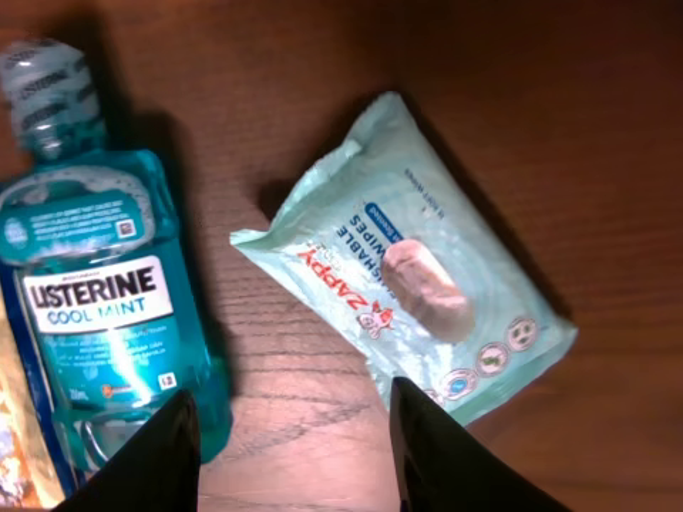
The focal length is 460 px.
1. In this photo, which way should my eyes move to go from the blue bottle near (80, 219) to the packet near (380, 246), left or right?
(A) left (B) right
B
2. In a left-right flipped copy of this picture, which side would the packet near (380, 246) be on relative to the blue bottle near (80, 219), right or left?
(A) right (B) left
B
